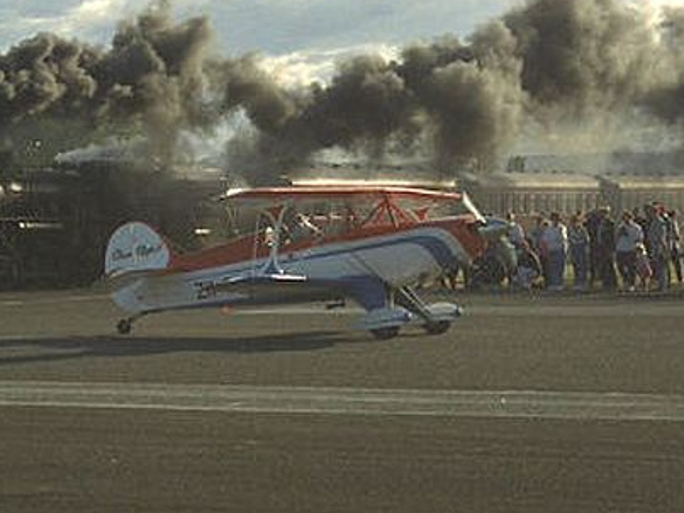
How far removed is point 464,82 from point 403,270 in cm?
2837

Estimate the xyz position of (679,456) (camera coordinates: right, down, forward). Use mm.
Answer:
(2402, 1424, 11582)

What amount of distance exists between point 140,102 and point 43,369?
33022mm

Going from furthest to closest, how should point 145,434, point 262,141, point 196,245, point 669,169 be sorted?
1. point 669,169
2. point 262,141
3. point 196,245
4. point 145,434

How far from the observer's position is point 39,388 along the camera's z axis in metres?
16.5

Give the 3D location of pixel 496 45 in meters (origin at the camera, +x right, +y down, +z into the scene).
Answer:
(5.17, -7.11, 54.17)

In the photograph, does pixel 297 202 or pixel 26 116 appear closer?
pixel 297 202

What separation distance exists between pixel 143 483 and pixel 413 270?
12.9 meters

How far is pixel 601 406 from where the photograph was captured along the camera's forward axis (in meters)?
14.5

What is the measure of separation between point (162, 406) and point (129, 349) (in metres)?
6.67

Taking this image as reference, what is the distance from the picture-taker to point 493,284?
37505 millimetres

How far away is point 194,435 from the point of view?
12.8 meters

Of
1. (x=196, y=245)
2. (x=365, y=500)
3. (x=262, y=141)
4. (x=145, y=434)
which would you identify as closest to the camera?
(x=365, y=500)

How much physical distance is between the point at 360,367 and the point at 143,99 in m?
33.6

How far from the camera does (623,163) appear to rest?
64.8 metres

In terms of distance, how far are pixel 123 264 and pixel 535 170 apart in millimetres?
38609

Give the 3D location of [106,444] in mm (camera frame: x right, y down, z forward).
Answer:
(-1855, 1478, 12423)

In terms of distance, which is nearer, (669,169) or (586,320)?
(586,320)

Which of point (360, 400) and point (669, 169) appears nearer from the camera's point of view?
point (360, 400)

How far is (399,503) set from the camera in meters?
9.79

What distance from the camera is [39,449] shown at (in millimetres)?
12179

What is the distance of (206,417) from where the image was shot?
13990 millimetres

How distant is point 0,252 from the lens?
40387 mm
